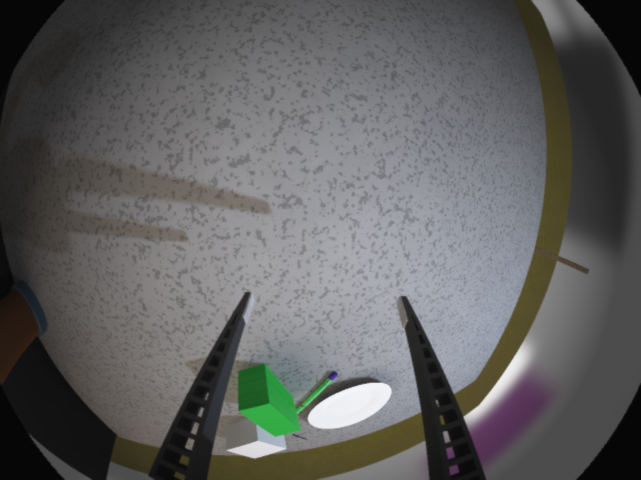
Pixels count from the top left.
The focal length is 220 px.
lateral correction for the block at x=266, y=401 = left
the pencil separation from fingertips (mm) = 203
sideways alignment to the block at x=251, y=440 (mm) = 98 to the left
the surface at x=323, y=6 left-right offset relative to the gripper (mm) = 6 to the left
the plate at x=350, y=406 left-right offset relative to the gripper (mm) = 45 to the right
measured fingertip distance to the surface at x=265, y=310 (mm) = 91
